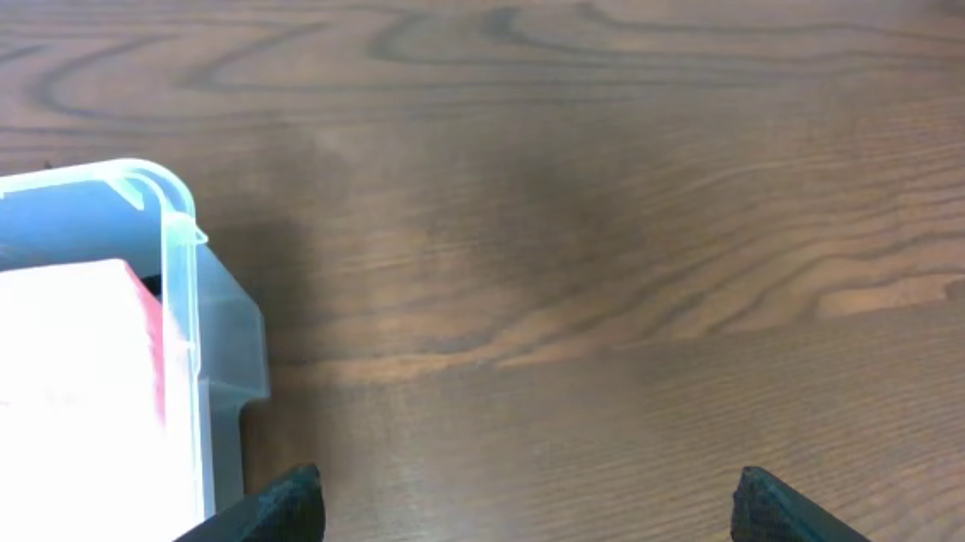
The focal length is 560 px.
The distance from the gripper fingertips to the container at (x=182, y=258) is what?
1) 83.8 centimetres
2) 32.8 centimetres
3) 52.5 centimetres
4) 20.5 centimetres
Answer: 4) 20.5 centimetres
